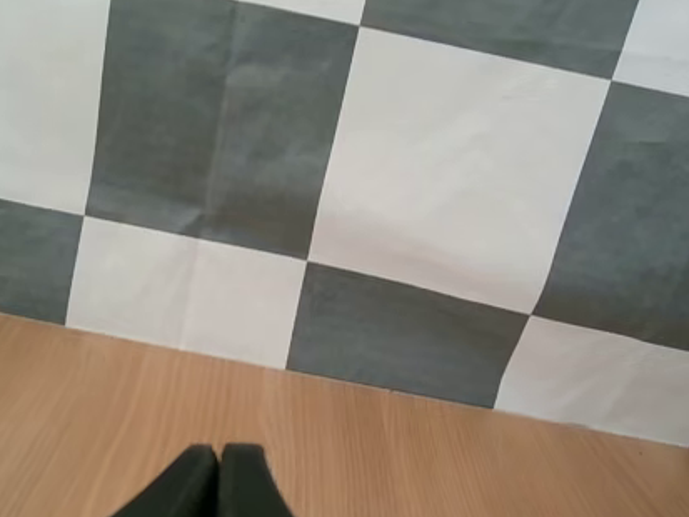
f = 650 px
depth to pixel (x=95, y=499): 30.4 cm
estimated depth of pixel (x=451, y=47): 40.9 cm
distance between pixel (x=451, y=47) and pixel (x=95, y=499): 32.8 cm
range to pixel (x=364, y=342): 45.9 cm
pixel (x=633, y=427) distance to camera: 48.5 cm
